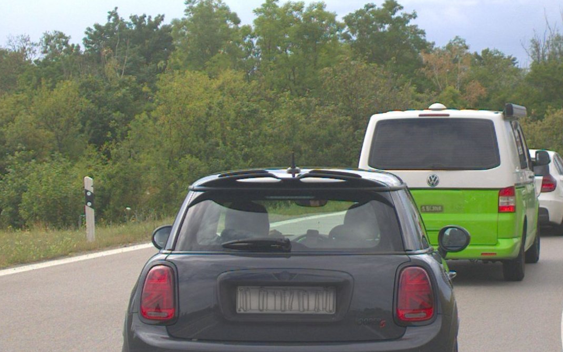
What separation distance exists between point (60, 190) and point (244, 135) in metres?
7.84

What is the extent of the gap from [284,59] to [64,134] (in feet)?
47.0

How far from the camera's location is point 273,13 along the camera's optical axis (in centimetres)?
6772

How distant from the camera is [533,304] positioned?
17.5m

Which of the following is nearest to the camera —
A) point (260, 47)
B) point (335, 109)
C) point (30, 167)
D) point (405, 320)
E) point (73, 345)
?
point (405, 320)

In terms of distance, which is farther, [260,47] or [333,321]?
[260,47]

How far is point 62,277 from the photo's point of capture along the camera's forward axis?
835 inches

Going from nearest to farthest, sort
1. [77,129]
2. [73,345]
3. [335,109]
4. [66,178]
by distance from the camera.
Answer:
[73,345] → [66,178] → [335,109] → [77,129]

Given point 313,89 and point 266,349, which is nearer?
point 266,349

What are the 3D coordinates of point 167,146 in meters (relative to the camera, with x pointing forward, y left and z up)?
(56.86, 3.58, 0.92)

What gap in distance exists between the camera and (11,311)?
17.0 metres

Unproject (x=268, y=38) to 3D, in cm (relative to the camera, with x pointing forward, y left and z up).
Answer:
(6783, 48, 516)

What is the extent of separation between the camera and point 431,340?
8650 mm

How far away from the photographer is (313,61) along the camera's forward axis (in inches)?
2651

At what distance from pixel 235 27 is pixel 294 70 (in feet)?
10.5

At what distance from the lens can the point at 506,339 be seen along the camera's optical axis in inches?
570

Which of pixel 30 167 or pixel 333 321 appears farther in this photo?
pixel 30 167

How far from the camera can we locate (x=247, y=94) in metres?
60.5

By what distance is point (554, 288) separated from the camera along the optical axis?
19.4 m

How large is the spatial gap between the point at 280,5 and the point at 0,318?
171 feet

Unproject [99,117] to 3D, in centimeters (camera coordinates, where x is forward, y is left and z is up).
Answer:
(6981, 705, 224)

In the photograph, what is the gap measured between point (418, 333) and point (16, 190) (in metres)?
42.4

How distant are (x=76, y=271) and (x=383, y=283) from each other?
13884 millimetres
